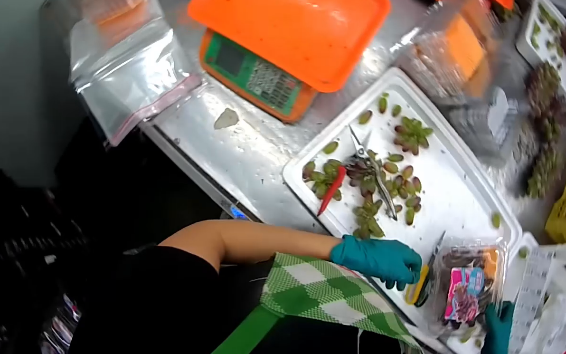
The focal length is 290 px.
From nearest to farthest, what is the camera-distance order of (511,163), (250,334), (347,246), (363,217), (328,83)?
1. (250,334)
2. (347,246)
3. (328,83)
4. (363,217)
5. (511,163)

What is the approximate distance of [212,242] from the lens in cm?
29.9

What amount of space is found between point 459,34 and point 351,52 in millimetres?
219

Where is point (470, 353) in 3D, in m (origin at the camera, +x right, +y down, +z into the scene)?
(0.439, 0.429, 0.484)

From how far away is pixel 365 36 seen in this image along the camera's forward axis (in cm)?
42.7

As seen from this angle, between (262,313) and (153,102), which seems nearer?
(262,313)

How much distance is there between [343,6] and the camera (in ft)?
1.394

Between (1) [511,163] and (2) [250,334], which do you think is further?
(1) [511,163]

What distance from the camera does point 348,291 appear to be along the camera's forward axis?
241 mm

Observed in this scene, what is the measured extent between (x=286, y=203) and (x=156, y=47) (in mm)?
418

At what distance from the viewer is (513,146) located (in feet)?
1.727

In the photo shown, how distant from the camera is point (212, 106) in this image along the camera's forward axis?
537 mm

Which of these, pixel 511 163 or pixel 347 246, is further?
pixel 511 163

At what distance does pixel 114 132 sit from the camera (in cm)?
52.7

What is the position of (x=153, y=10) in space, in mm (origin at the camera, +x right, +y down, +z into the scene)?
(-301, -379, 546)

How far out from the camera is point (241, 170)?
1.758ft

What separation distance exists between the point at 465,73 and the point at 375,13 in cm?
19.5

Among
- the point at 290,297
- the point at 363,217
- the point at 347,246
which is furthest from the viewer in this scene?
the point at 363,217

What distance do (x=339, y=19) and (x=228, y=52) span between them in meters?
0.203

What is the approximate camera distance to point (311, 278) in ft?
0.786

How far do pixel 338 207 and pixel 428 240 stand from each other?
0.198 metres

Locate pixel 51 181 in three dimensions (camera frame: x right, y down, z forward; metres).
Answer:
(-1.173, 0.061, 1.143)

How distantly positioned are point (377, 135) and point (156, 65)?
46.5 centimetres
